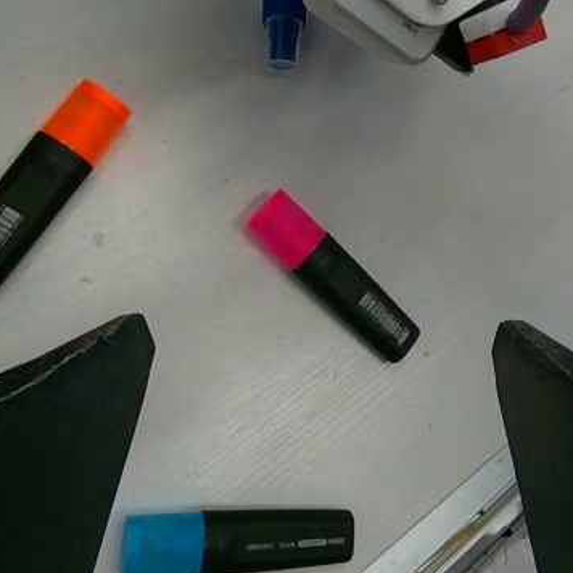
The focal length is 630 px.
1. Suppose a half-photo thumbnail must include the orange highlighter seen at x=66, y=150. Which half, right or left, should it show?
left
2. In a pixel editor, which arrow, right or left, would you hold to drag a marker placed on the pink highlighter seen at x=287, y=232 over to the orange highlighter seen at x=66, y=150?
left
